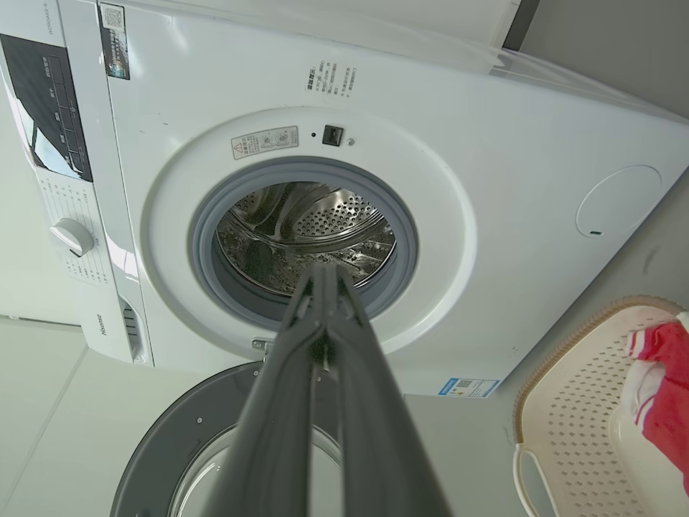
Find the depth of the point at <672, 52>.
Roughly 0.529 metres.
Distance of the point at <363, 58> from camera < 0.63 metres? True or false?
True.
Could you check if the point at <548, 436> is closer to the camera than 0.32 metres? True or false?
False.
